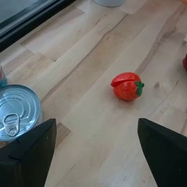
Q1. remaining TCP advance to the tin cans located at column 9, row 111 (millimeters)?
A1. Approximately 113 millimeters

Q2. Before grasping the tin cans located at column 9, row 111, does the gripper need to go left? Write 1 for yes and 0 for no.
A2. 1

